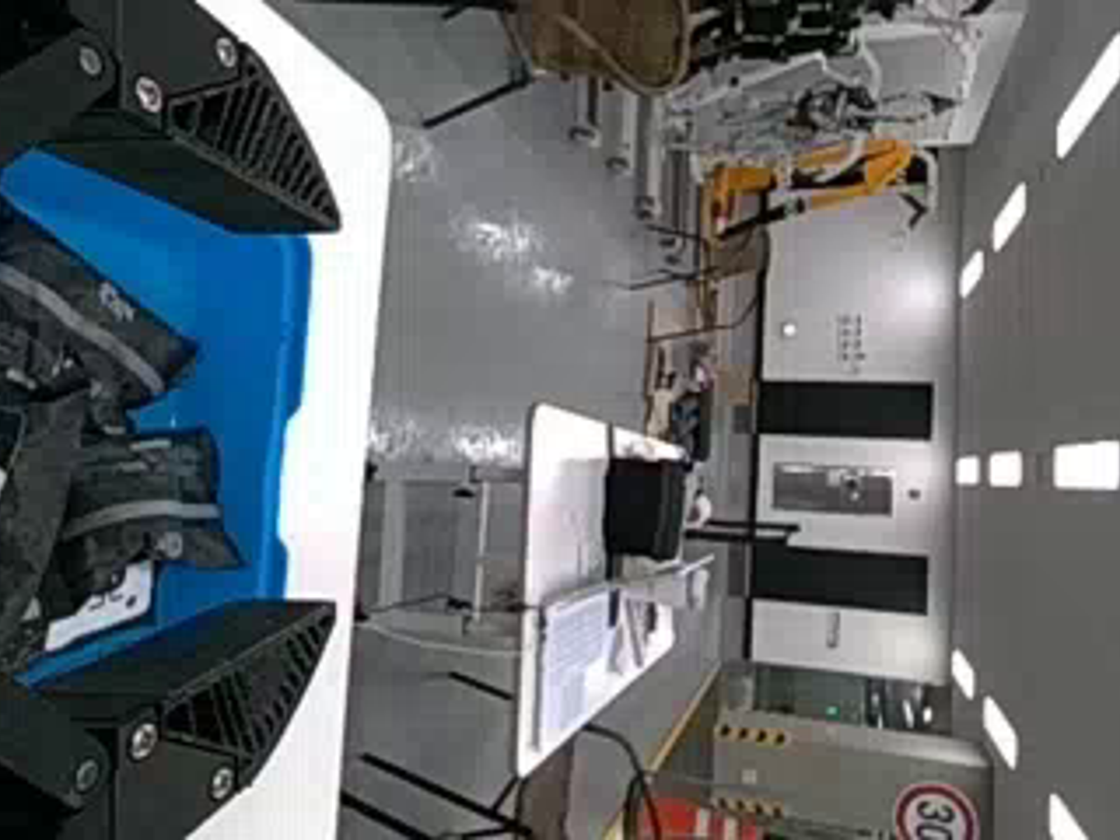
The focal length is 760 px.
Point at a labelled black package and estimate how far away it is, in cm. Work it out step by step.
Pixel: (64, 327)
Opposite edges: (4, 387), (93, 271)
Size in pixels = sqrt((93 - 4)^2 + (387 - 271)^2) = 146 px
True size ≈ 7.3 cm
Depth = focal length * true size / size in pixels = 760 * 7.3 / 146 = 38.0 cm
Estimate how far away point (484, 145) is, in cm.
257.6
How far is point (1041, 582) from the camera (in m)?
5.730
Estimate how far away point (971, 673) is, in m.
8.204
